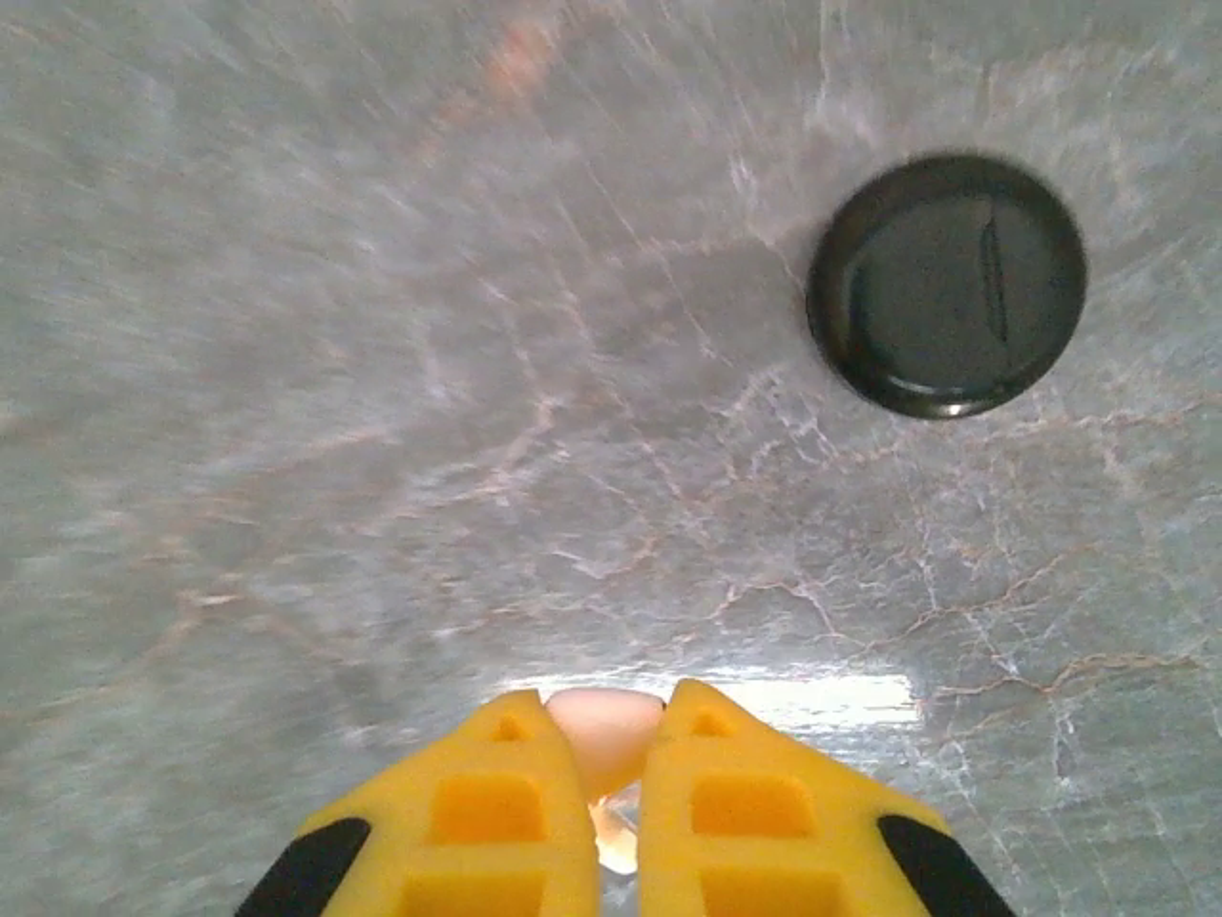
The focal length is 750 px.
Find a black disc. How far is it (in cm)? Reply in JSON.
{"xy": [948, 276], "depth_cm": 13.4}
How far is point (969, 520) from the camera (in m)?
0.160
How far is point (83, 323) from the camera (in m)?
0.177
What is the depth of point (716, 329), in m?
0.159
